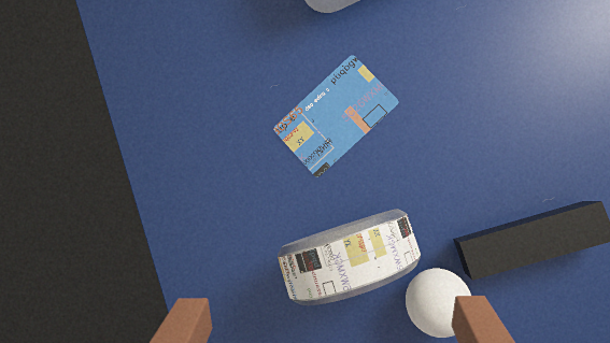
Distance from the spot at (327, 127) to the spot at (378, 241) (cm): 11.7
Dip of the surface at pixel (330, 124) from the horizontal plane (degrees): 0
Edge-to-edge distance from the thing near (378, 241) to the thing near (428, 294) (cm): 1.2
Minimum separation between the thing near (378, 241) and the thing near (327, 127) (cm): 4.0
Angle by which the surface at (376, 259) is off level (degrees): 25
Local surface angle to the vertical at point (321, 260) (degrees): 78
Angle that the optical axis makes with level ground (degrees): 76
